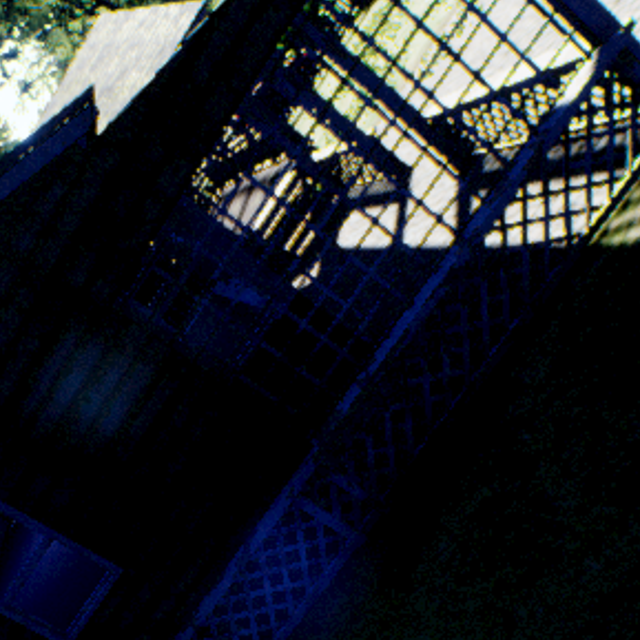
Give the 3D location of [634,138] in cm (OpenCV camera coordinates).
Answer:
(276, -153, 778)

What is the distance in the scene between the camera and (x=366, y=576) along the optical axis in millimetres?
6857

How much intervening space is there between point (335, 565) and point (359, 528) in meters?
0.47

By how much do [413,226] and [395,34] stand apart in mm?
12002

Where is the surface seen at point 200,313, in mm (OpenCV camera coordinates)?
(-1874, -55, 10909)

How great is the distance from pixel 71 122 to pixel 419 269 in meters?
6.03

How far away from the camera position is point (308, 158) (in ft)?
52.5

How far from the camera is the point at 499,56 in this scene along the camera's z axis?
13.5 m

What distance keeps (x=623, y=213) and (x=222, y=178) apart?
1935 cm

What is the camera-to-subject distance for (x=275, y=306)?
269 inches

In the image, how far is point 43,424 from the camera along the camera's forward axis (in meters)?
6.15

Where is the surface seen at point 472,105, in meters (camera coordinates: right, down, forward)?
(1.74, -2.51, 10.17)

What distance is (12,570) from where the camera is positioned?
703 inches

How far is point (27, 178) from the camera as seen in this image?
549cm

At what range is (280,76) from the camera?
41.5ft

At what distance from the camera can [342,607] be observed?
6.82 metres
